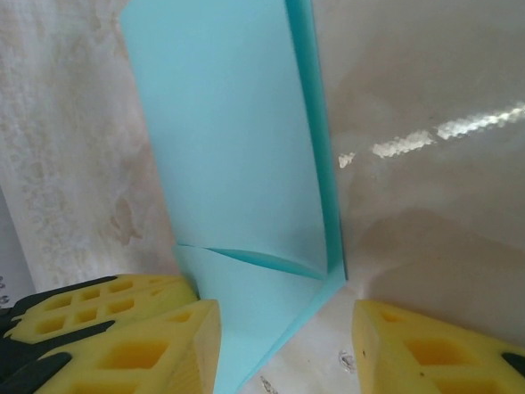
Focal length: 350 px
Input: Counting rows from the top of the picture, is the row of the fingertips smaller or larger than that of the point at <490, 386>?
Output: smaller
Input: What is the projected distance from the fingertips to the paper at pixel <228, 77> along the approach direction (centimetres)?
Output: 4.8 cm
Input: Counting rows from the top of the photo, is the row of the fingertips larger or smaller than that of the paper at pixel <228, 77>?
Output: larger
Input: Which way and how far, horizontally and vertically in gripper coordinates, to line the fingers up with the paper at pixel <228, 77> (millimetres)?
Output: left by 19 mm and up by 54 mm
